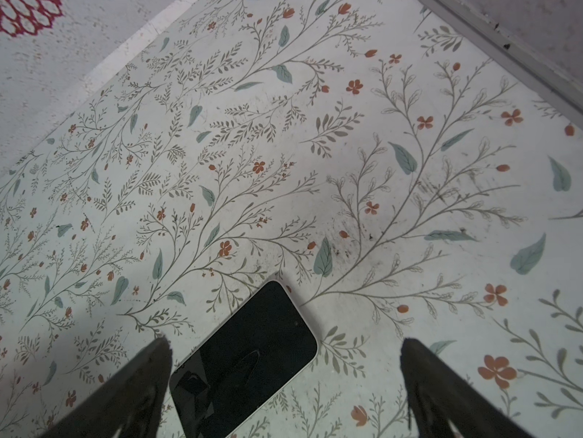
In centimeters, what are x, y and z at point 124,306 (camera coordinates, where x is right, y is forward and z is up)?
(-19.7, 28.7, -9.6)

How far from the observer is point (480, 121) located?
210mm

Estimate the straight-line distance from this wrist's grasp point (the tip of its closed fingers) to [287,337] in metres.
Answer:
0.12

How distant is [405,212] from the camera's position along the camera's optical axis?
0.21 m

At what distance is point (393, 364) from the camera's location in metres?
0.19

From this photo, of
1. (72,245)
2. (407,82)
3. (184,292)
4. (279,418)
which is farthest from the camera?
(72,245)

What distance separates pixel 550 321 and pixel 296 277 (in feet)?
0.59

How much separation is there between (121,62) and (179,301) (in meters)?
0.43

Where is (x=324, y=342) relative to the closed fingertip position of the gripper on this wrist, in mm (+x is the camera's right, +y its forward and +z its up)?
(29, 112, -48)

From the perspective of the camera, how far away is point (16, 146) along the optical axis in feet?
1.54

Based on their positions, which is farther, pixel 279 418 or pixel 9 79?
pixel 9 79

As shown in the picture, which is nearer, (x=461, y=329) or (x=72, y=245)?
(x=461, y=329)

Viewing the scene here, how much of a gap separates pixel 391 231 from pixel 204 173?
0.724ft

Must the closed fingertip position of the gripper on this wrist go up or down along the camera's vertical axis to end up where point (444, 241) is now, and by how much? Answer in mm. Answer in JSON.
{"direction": "up", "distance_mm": 33}

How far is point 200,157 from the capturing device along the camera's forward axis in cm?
30.6

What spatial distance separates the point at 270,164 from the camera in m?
0.27

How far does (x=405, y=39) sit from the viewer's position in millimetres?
252

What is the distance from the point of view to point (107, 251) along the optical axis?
12.58 inches

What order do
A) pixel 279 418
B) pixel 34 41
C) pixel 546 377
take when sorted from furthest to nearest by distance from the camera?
1. pixel 34 41
2. pixel 279 418
3. pixel 546 377

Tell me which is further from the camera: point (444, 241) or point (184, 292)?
point (184, 292)

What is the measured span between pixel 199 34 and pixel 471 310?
0.47 m

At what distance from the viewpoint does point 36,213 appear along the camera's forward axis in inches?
15.66

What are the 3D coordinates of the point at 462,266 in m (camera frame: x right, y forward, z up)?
(0.130, 0.189, -0.034)

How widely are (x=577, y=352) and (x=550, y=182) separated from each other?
10.7 cm

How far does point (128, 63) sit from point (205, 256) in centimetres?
37.8

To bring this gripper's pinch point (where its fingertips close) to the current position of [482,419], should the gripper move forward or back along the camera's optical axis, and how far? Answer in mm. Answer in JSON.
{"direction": "back", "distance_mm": 34}

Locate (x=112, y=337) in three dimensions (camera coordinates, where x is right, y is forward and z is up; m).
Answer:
(-0.209, 0.282, -0.128)
